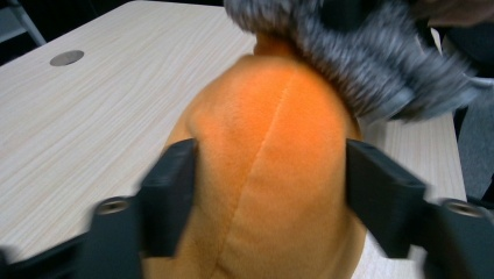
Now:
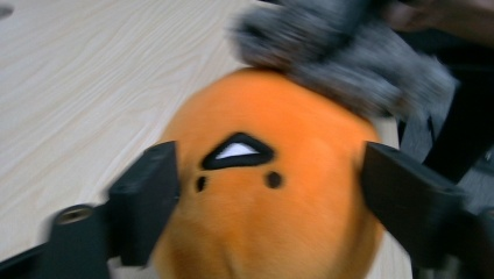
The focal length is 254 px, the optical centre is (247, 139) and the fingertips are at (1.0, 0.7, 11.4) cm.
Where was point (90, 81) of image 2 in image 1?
[144, 109]
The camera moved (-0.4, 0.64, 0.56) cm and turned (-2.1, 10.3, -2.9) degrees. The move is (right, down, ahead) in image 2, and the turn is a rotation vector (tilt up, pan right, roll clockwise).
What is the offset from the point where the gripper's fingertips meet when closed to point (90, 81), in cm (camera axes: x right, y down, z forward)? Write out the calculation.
Match in image 1: (144, 109)
Lens distortion: small
With the camera's turn undone = (144, 109) rotated by (2.1, -10.3, 2.9) degrees = (87, 89)
Shift in y = 89 - 81 = 8 px, too small to triangulate
Estimated depth ≈ 25.7 cm
Right of the camera = (x - centre x) × depth / focal length = (90 - 247) × 25.7 / 254 = -15.9 cm
Down from the camera = (y - centre y) × depth / focal length = (81 - 139) × 25.7 / 254 = -5.9 cm
From the fingertips = (right, down, depth) - fingertips = (-15.9, -5.9, 25.7) - (1.0, 0.7, 11.4) = (-16.9, -6.6, 14.3) cm
Would the fingertips close on that exact spot? no
